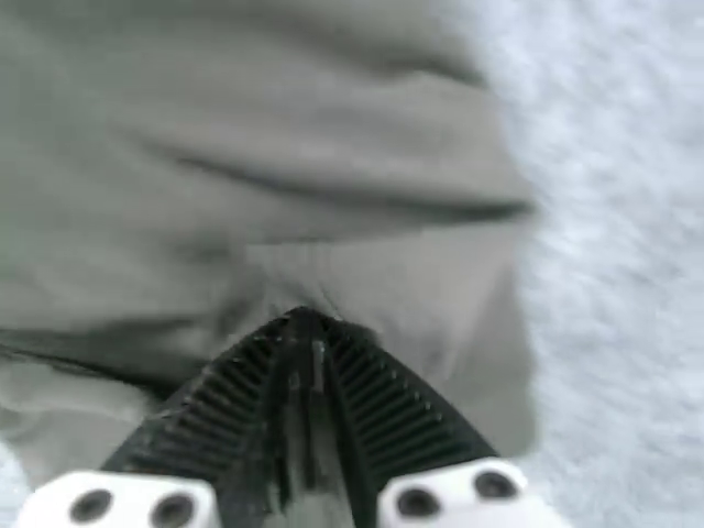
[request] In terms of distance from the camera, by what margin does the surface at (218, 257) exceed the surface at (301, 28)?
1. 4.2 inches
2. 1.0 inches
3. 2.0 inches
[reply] 2. 1.0 inches
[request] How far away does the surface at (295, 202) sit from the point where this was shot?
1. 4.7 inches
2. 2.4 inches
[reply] 1. 4.7 inches
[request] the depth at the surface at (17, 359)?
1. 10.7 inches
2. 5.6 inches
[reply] 2. 5.6 inches
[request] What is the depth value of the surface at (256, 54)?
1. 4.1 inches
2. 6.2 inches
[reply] 1. 4.1 inches
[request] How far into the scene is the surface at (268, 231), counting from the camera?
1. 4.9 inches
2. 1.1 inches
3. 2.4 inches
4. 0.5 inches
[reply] 1. 4.9 inches
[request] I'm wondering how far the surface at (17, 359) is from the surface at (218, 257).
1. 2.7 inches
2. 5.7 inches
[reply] 1. 2.7 inches
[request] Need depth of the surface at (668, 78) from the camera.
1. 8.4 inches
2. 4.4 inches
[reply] 2. 4.4 inches
